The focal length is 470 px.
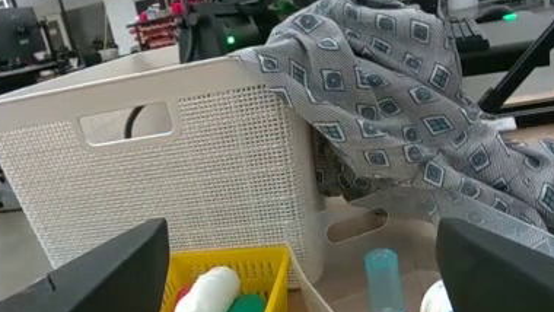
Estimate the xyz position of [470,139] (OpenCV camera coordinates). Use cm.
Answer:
(14.6, -1.3, 36.2)

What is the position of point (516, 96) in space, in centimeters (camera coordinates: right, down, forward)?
(39.2, -9.7, 78.0)

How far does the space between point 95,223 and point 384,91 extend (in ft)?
0.915

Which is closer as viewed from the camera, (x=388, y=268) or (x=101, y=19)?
(x=388, y=268)

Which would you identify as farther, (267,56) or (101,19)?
(101,19)

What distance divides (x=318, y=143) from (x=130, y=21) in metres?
5.083

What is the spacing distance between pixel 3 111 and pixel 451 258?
403mm

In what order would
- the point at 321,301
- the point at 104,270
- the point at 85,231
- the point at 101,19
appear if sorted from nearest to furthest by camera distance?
1. the point at 104,270
2. the point at 321,301
3. the point at 85,231
4. the point at 101,19

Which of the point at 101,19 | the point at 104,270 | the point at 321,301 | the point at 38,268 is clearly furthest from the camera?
the point at 101,19

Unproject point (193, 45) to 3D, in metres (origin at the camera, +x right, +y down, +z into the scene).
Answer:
(-0.082, -0.108, 0.458)

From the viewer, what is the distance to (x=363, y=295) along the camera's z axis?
40.1 centimetres

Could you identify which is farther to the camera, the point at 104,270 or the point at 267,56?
the point at 267,56

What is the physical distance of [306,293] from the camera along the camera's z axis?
36.5 centimetres

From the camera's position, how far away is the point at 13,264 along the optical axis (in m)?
2.574

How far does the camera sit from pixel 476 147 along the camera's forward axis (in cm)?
35.8

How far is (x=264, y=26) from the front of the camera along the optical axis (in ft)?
1.621

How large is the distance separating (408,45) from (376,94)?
0.051 metres

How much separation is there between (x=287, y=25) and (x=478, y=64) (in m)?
0.784

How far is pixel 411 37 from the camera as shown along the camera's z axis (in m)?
0.374

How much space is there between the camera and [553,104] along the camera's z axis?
72.1 cm

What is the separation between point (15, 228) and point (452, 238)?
3528 mm

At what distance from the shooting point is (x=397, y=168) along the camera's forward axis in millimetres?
346

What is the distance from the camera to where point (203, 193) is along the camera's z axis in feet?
1.304
